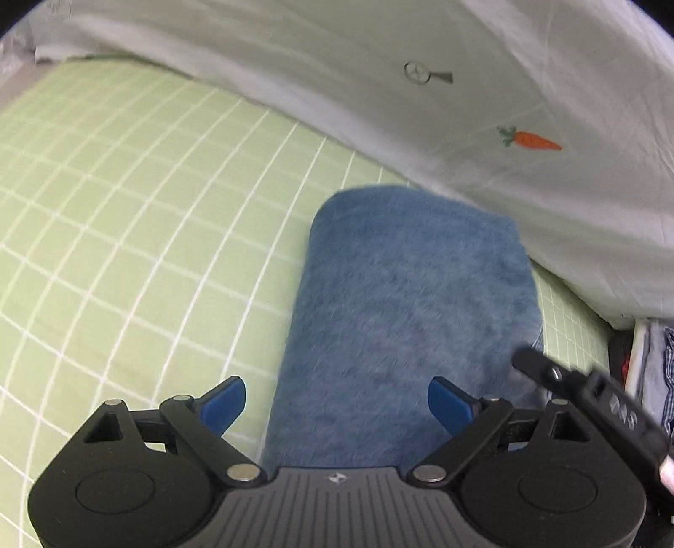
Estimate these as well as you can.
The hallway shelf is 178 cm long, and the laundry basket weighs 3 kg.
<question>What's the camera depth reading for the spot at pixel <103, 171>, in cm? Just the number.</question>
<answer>20.0</answer>
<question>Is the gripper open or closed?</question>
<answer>It is open.</answer>
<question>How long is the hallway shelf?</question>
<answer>178 cm</answer>
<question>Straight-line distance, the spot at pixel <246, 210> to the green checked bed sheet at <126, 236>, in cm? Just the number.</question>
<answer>9.9</answer>
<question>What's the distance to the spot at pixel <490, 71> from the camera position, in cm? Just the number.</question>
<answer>19.2</answer>
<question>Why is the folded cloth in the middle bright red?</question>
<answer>The folded cloth in the middle is blue, not red.</answer>
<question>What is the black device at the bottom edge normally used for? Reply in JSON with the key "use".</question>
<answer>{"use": "grasping and picking up objects"}</answer>
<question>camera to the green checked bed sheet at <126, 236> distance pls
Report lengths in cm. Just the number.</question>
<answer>19.2</answer>
